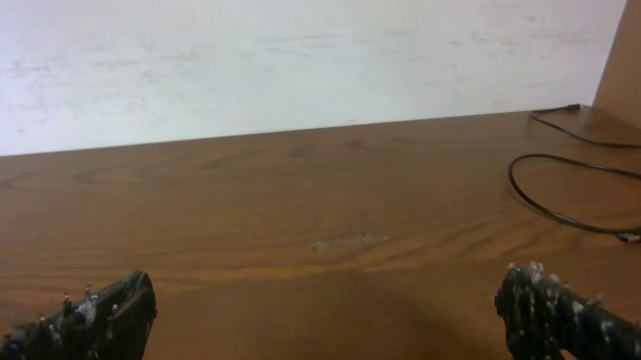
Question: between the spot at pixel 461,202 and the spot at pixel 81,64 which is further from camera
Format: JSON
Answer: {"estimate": "spot at pixel 81,64"}

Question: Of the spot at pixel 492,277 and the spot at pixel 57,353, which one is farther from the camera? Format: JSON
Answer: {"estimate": "spot at pixel 492,277"}

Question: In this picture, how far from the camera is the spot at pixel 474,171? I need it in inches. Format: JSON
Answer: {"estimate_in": 18.2}

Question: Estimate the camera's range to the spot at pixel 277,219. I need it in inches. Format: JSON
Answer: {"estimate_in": 15.8}

